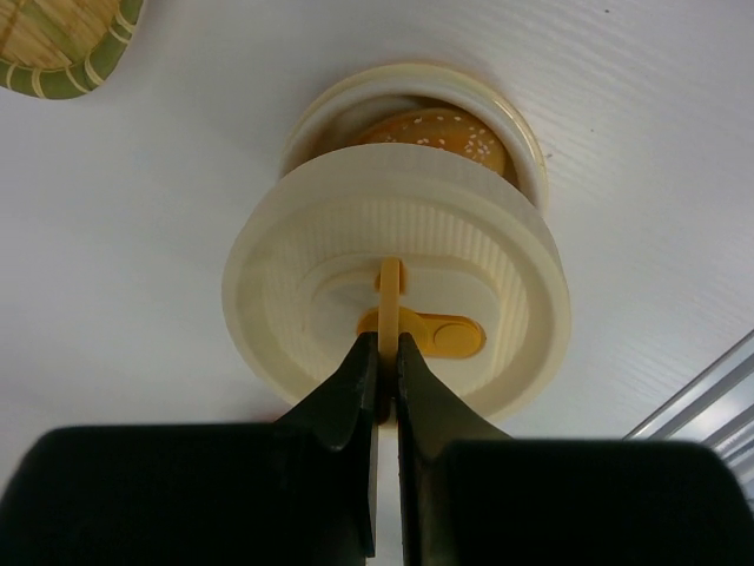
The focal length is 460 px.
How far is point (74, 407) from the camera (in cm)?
36.8
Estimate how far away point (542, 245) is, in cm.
13.1
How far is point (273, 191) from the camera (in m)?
0.141
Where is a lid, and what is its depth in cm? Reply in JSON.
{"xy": [473, 242], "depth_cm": 13.4}
